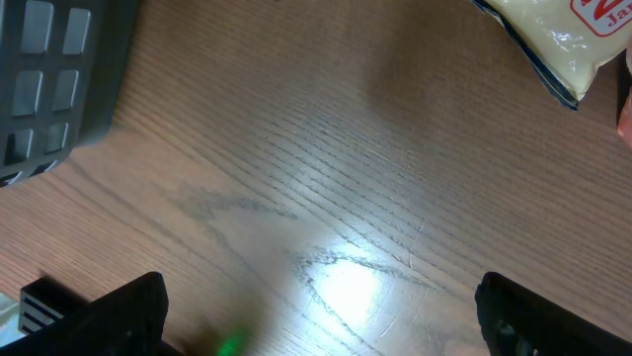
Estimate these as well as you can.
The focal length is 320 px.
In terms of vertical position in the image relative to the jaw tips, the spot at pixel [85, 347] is further down.
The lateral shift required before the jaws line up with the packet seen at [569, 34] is 10.5 centimeters right.
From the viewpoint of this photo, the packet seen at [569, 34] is 13.1 centimeters away.
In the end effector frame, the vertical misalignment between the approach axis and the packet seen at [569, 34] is 6.8 centimeters up.
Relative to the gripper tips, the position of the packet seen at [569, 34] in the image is higher.
